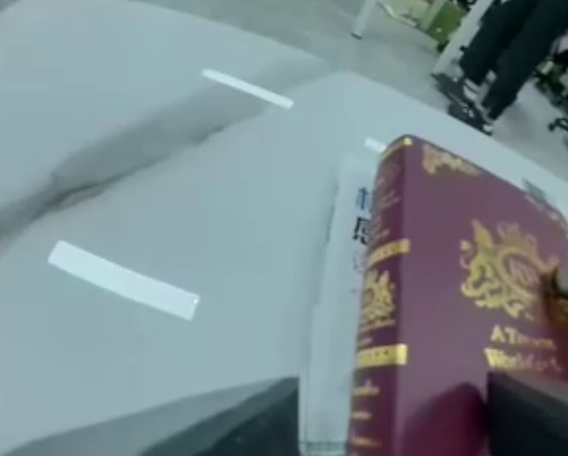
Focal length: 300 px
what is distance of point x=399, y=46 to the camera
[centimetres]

151.5

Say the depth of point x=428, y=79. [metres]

1.348

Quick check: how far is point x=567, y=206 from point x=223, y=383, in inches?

17.4

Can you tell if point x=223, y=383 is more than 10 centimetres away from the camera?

Yes

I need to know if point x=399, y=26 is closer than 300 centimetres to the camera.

Yes

